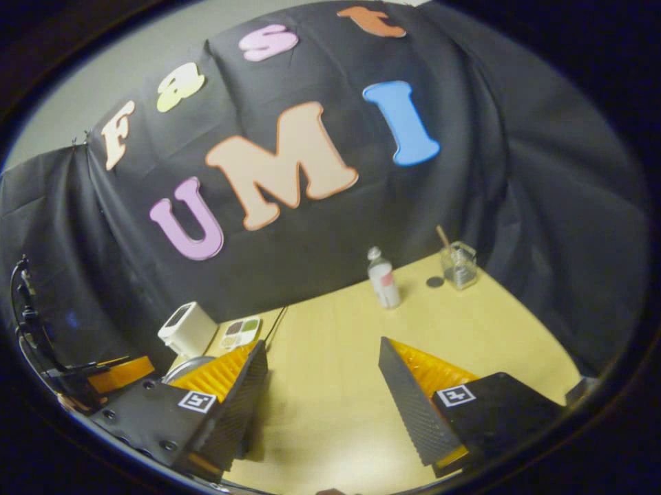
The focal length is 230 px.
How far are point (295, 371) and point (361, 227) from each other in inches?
19.80

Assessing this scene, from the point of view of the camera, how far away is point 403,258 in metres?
0.733

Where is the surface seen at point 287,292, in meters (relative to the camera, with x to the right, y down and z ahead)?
(-0.155, 0.185, 0.774)

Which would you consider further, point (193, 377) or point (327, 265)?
point (327, 265)

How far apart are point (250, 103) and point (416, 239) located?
28.47 inches

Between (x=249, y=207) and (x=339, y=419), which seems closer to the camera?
(x=339, y=419)

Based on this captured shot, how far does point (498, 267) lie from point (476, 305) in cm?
51.0

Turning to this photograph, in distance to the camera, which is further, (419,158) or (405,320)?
(419,158)

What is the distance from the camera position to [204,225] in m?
0.658

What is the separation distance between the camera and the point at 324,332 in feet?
1.923

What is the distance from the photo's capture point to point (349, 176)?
1.963 ft

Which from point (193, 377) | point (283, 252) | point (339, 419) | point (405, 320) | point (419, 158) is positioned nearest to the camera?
point (193, 377)

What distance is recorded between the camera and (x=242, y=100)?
484 millimetres

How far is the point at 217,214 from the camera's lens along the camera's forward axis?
0.642m

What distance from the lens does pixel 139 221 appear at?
649 mm

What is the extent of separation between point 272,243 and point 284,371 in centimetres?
43.9

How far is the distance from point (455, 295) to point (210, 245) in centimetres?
79.7

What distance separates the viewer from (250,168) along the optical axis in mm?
573

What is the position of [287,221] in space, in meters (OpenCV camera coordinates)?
(-0.130, -0.092, 0.656)

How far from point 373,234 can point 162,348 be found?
1181 mm

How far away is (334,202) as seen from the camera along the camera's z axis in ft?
2.080

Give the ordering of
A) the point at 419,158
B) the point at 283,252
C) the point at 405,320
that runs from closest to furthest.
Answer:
the point at 405,320
the point at 419,158
the point at 283,252

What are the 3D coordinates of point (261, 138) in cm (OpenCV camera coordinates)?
(-19.3, -35.6, 53.9)
